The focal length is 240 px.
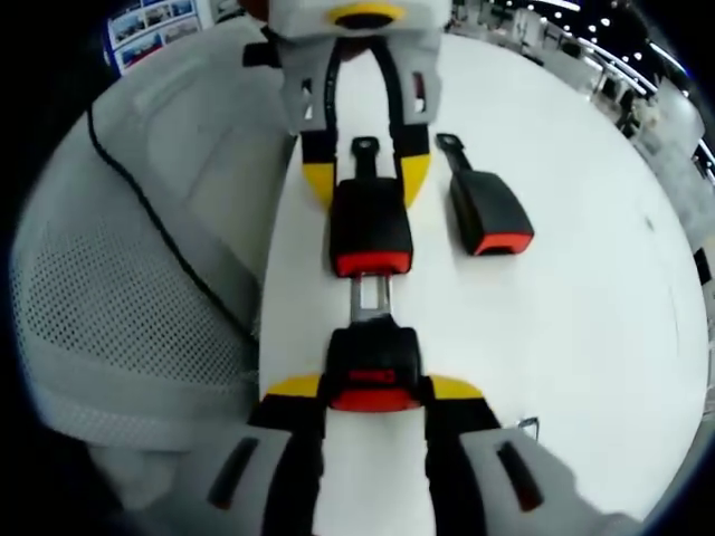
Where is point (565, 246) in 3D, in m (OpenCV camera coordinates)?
(0.188, -0.027, 0.162)

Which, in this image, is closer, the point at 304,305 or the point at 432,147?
the point at 304,305

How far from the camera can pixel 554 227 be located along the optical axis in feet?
0.558

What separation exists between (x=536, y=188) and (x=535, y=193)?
0.038ft

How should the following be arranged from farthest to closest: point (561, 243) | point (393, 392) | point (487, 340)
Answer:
point (561, 243)
point (487, 340)
point (393, 392)

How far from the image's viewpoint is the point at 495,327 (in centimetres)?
13.9

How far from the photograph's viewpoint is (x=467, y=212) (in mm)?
150

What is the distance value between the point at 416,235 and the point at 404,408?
11.7 centimetres

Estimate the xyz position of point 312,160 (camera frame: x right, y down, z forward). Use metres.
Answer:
(-0.033, -0.072, 0.135)

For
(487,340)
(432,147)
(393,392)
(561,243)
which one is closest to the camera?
(393,392)

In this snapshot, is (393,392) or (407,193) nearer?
(393,392)

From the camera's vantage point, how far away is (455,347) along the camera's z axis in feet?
0.445

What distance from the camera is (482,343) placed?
135 mm

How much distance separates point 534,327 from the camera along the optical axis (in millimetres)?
136

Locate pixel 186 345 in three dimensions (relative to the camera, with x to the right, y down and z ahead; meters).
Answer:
(-0.109, 0.043, 0.110)

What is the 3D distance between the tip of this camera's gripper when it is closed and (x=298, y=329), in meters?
0.057

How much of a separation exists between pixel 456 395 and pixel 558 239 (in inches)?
7.24

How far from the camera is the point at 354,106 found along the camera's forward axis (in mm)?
258

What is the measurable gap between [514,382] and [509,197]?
13.2cm

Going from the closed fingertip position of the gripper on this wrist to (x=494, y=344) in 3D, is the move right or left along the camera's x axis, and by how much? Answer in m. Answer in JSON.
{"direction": "right", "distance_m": 0.081}

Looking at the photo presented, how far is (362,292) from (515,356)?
11.4 cm

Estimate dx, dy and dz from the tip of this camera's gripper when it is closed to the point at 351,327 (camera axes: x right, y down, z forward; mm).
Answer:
(-12, -32, 5)

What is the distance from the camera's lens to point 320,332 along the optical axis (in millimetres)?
144

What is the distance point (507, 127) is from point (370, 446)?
15.25 inches

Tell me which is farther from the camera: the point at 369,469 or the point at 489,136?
the point at 489,136

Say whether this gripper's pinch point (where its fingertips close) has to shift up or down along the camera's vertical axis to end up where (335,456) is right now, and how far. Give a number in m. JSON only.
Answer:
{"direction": "down", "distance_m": 0.047}

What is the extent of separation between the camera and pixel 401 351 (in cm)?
11.6
